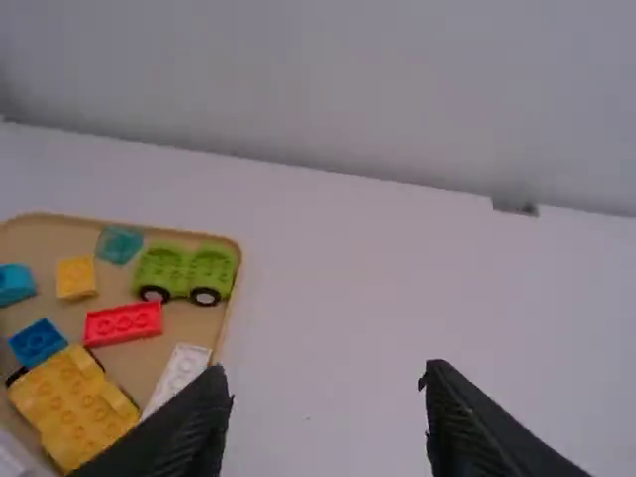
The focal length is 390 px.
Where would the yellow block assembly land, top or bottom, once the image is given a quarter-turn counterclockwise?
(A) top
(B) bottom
B
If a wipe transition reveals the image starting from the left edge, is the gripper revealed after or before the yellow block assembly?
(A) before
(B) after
B
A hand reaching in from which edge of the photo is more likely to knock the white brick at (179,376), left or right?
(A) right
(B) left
B
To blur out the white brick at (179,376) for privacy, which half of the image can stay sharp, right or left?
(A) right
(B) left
A
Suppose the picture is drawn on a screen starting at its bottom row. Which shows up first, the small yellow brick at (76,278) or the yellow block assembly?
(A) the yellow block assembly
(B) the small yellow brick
A
